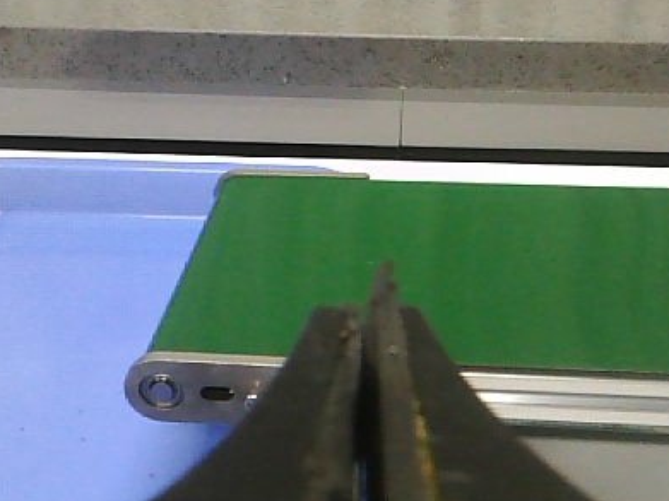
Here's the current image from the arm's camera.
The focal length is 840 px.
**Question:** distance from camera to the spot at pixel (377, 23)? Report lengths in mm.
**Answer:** 605 mm

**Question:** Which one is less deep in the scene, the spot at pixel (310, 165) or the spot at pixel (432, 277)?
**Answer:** The spot at pixel (432, 277)

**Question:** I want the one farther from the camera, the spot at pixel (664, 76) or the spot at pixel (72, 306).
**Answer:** The spot at pixel (664, 76)

